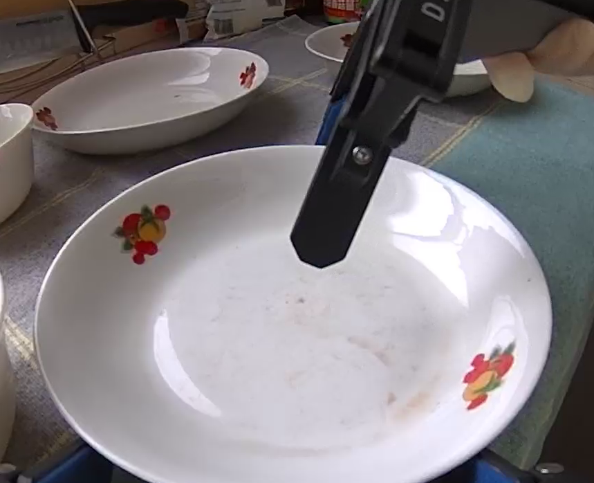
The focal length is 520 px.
Distance of the surface at (201, 83) from camera < 500 millimetres?
(A) Yes
(B) No
A
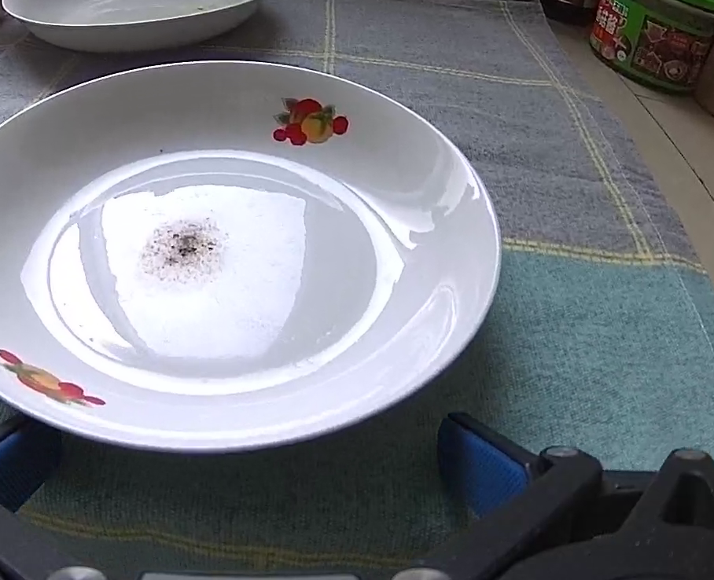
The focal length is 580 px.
Distance of the surface at (493, 376) from camera < 74 millimetres?
(A) No
(B) Yes
A
